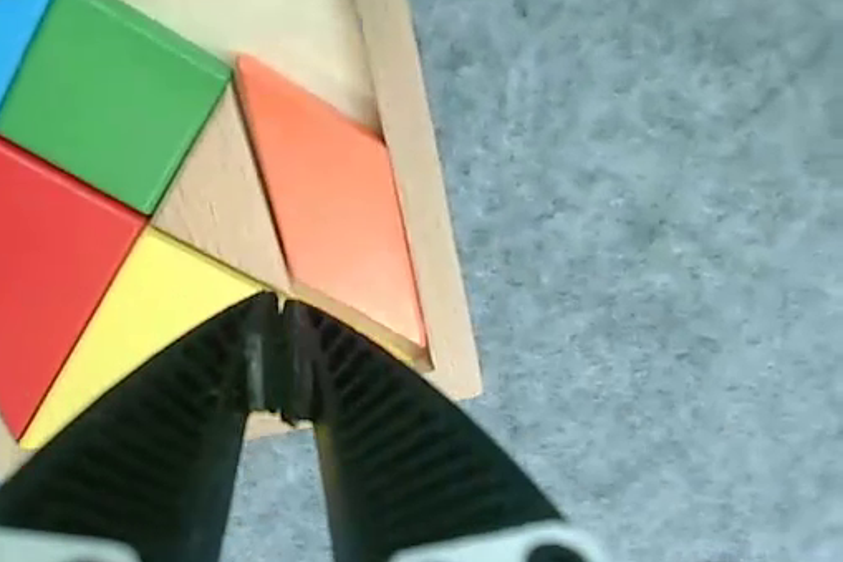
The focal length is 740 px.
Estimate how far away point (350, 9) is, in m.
0.15
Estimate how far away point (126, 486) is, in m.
0.08
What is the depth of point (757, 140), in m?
0.16
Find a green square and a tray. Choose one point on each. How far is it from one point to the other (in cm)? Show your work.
Green square: at (108, 95), depth ≈ 14.5 cm
Tray: at (408, 115), depth ≈ 14.9 cm
Gap across the image ≈ 5.9 cm
Depth gap = 14.9 - 14.5 = 0.4 cm
Distance = √(gap across the image² + depth gap²) = √(5.9² + 0.4²) = 5.9 cm
